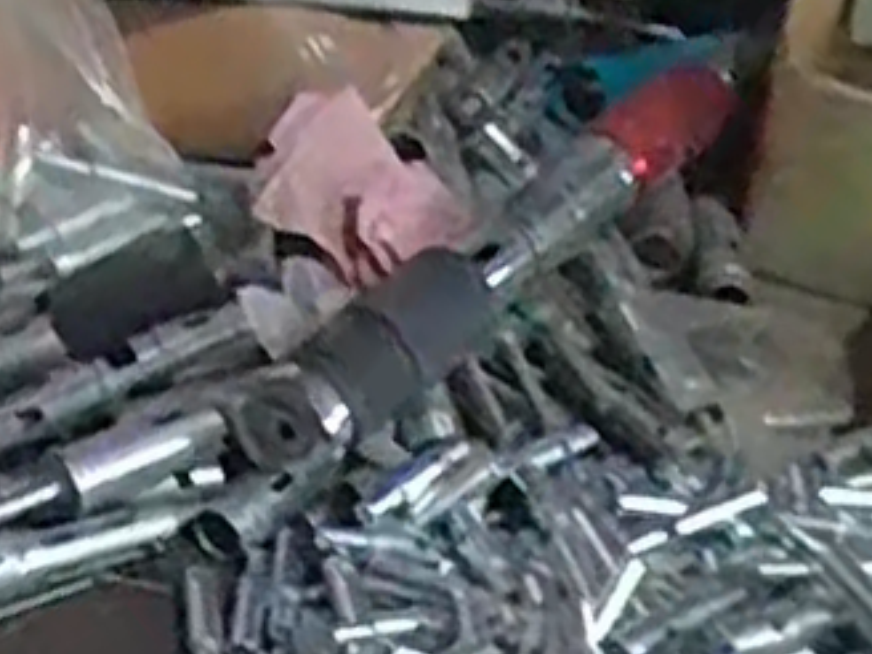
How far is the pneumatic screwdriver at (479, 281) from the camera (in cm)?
62.9
